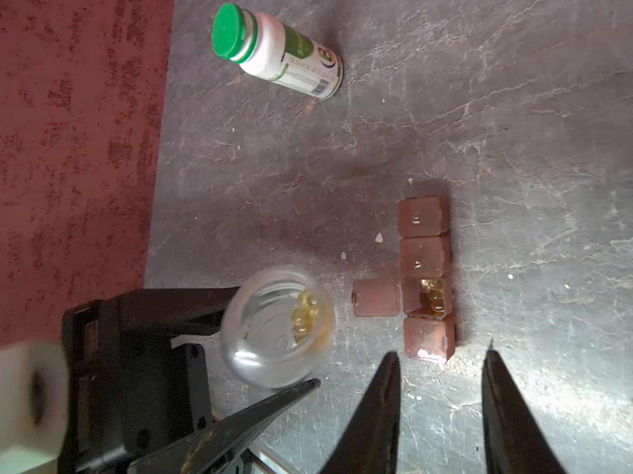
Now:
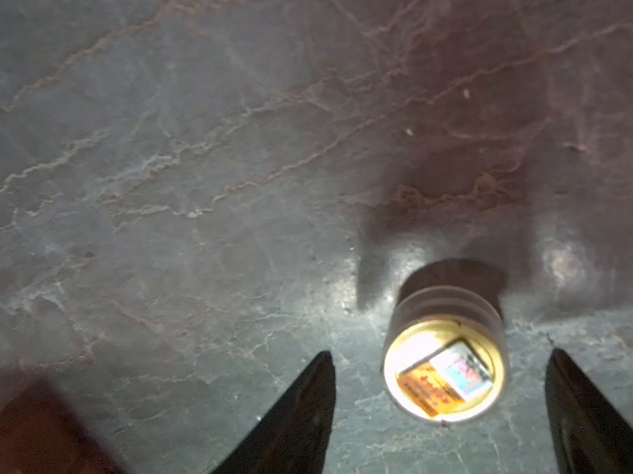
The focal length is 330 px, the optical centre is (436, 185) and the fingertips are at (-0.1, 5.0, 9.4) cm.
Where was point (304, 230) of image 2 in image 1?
[618, 130]
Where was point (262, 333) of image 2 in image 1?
[571, 183]
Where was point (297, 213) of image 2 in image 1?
[618, 120]
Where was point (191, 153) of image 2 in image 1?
[577, 88]
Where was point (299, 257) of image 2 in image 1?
[611, 142]
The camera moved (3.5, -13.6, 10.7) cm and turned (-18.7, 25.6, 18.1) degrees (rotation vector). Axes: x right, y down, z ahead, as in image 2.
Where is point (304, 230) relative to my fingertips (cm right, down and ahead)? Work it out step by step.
Match in image 1: (618, 130)
Lens distortion: small
With the camera's turn undone = (618, 130) rotated by (18.7, -25.6, -18.1) degrees = (425, -11)
Shift in y = -11 - 230 = -241 px
Pixels from centre = -11 - 185 = -196 px
Depth = (focal length × move down - pixels from centre × move ahead) / shift = (330 × (-13.6) - (-196) × 10.7) / (-241) = (-4488 - (-2097.2)) / (-241) = -2390.8 / (-241) = 9.9 cm
Right of the camera = (x - centre x) × depth / focal length = (304 - 436) × 9.9 / 330 = -4.0 cm
Down from the camera = (y - centre y) × depth / focal length = (230 - 185) × 9.9 / 330 = 1.4 cm
From the fingertips = (right, down, depth) - fingertips = (-4.0, 1.4, 9.9) - (-0.1, 5.0, 9.4) = (-3.9, -3.6, 0.5) cm
Between the fingers? no
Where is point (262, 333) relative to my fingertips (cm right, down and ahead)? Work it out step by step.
Match in image 1: (571, 183)
Lens distortion: small
With the camera's turn undone = (571, 183) rotated by (18.7, -25.6, -18.1) degrees = (397, 56)
Shift in y = 56 - 333 = -277 px
Pixels from centre = 56 - 185 = -129 px
Depth = (focal length × move down - pixels from centre × move ahead) / shift = (330 × (-13.6) - (-129) × 10.7) / (-277) = (-4488 - (-1380.3)) / (-277) = -3107.7 / (-277) = 11.2 cm
Right of the camera ≈ -5.9 cm
Down from the camera ≈ 4.7 cm
From the fingertips = (right, down, depth) - fingertips = (-5.9, 4.7, 11.2) - (-0.1, 5.0, 9.4) = (-5.8, -0.3, 1.8) cm
Between the fingers? no
